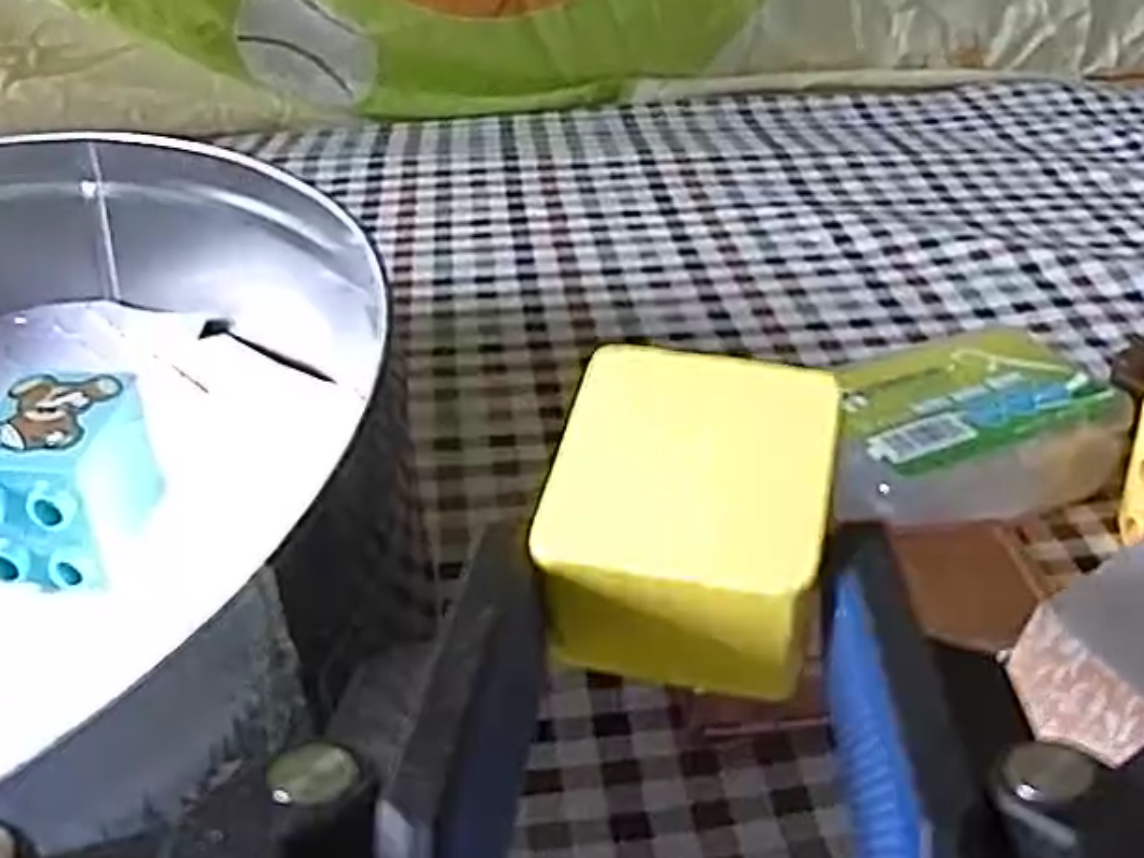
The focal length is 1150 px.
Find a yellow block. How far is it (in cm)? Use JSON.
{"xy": [677, 529], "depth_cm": 11.1}
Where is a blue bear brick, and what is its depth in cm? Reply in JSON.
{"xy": [55, 479], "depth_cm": 19.7}
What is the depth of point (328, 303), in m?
0.262
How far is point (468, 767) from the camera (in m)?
0.081
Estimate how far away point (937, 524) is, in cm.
22.9
